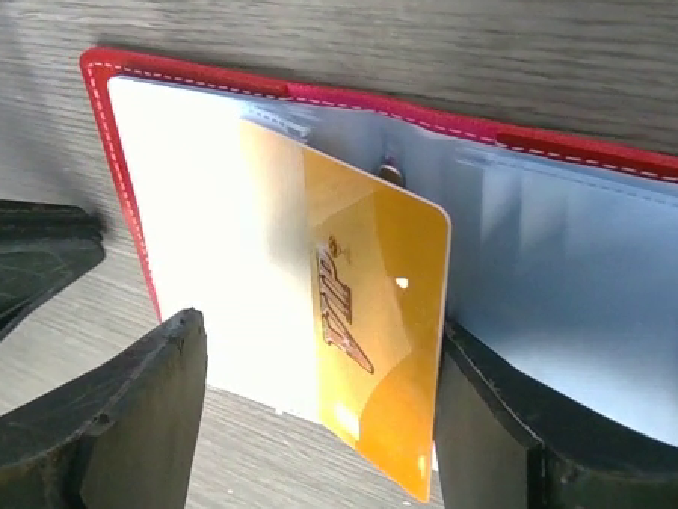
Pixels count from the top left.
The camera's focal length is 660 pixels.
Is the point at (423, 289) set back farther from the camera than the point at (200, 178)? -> no
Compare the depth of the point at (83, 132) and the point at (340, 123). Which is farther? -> the point at (83, 132)
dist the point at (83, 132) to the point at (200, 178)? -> 4.8 cm
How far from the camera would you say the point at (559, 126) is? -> 11.3 cm
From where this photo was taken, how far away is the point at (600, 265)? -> 11.6 cm
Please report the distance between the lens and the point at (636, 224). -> 11.0 cm
